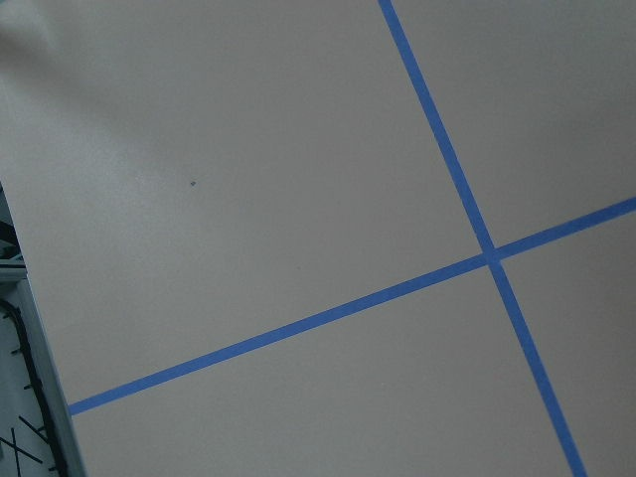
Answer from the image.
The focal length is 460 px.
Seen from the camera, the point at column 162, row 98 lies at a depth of 17 inches.
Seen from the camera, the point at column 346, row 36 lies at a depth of 16 inches.
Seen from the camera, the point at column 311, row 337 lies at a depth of 15 inches.
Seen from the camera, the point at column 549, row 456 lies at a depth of 14 inches.
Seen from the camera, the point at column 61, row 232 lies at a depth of 17 inches.
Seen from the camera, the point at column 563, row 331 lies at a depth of 14 inches.
